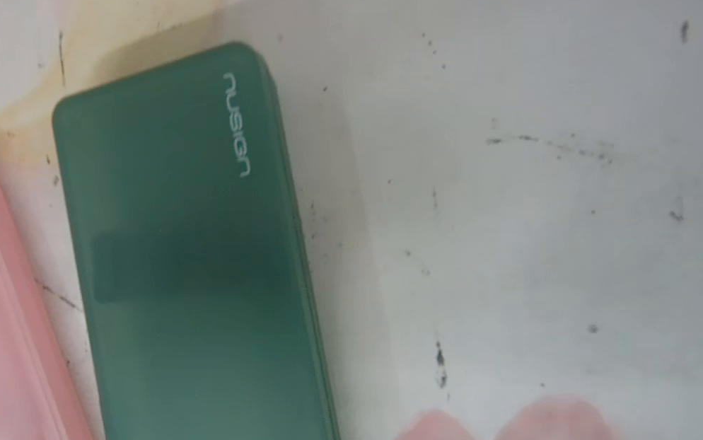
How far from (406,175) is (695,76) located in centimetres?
7.5

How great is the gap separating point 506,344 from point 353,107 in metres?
0.08

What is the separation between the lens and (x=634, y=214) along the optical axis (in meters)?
0.15

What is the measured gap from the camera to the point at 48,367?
6.01 inches

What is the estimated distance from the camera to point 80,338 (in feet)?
0.54

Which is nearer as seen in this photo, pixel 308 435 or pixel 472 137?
pixel 308 435

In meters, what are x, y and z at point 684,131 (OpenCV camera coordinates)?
(0.084, -0.021, 0.155)

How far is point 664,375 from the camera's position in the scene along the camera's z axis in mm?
156

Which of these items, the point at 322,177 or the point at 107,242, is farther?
the point at 322,177

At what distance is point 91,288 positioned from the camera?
5.39 inches

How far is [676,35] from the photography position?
0.15 metres

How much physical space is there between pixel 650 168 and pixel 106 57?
17.0 centimetres

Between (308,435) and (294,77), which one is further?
(294,77)

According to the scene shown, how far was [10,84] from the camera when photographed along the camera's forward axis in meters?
0.16

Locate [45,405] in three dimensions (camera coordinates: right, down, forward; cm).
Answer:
(-10.9, 6.3, 14.9)

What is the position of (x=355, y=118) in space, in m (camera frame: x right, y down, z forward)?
(-0.001, -0.030, 0.156)

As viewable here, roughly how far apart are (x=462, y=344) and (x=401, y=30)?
90mm

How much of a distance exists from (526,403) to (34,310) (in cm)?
16.7

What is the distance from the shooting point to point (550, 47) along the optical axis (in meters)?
0.15

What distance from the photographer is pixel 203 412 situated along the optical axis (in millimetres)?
136

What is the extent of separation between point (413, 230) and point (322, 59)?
5.8 centimetres
